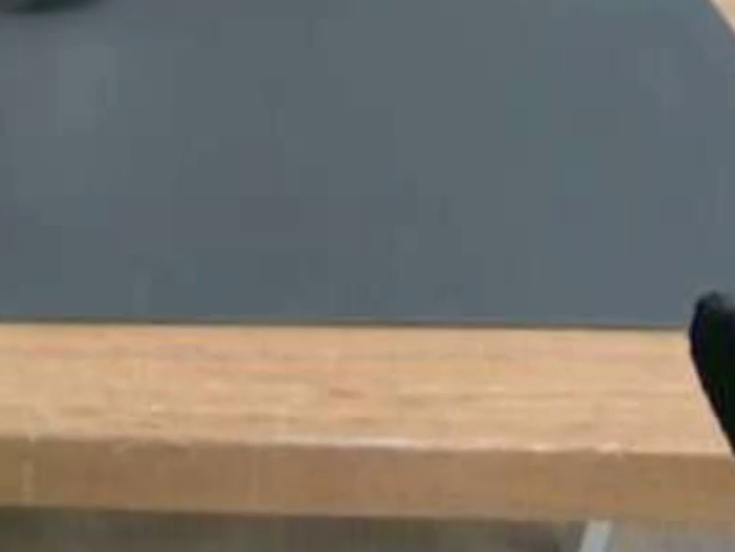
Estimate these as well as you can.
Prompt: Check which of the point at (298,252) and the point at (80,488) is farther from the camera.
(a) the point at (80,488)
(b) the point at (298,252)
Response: b

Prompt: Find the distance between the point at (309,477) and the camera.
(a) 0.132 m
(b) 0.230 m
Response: b

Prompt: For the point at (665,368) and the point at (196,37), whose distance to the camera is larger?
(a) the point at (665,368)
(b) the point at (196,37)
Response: b

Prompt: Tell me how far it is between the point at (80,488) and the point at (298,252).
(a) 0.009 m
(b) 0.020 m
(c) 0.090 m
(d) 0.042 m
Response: c

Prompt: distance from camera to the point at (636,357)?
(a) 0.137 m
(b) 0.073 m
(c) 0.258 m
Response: c

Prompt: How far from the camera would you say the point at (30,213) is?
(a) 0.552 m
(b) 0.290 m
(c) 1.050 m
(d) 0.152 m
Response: b

